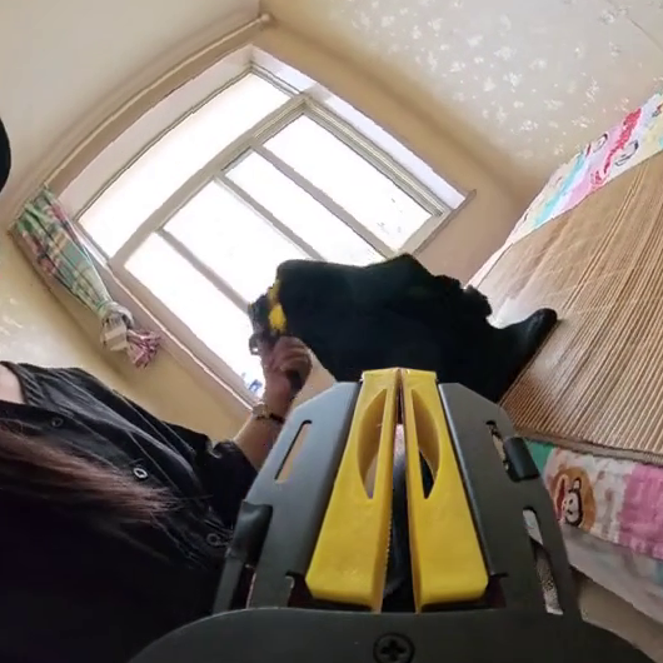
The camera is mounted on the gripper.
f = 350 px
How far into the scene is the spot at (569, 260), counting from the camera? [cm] 65.0cm
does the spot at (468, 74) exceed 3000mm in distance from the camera nope
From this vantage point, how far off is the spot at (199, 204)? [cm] 220.1cm
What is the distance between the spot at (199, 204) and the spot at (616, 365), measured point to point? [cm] 240.0cm
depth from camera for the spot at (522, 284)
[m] 0.831m
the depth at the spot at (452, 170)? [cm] 199.2cm
